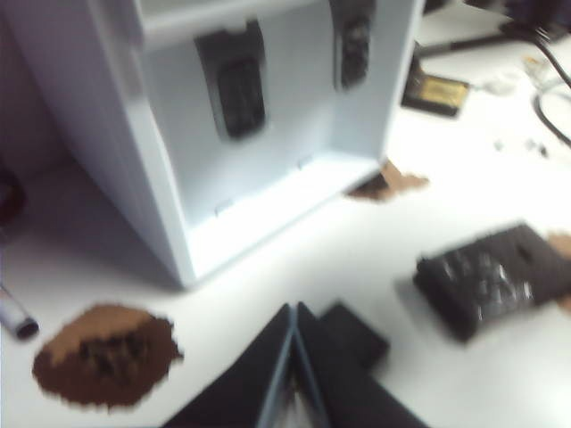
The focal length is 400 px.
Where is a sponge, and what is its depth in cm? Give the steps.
Position in the image: (495, 278)
Edge pixels: (477, 239), (511, 314)
Apparent size = √((511 - 477)² + (314 - 239)²) = 82 px
Physical size ≈ 6.5 cm
Distance from the camera = focal length × physical size / apparent size = 400 × 6.5 / 82 = 31.7 cm
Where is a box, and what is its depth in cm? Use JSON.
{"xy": [358, 333], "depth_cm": 29.3}
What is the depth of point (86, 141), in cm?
34.3
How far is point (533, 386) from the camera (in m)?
0.284
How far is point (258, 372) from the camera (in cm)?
7.0
